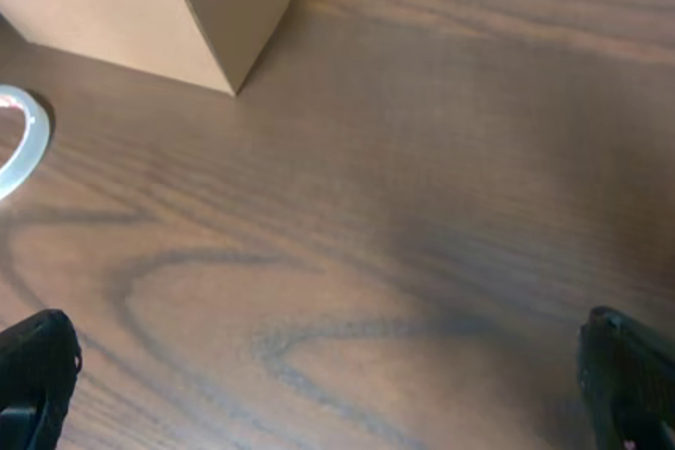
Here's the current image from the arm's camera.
If one sentence says the box at pixel 171,19 is not left of centre and another says the box at pixel 171,19 is not right of centre, which sentence is wrong, the second or the first?
The first
If the box at pixel 171,19 were pushed to the left in the image, would it end up nearer the photo's centre?
No
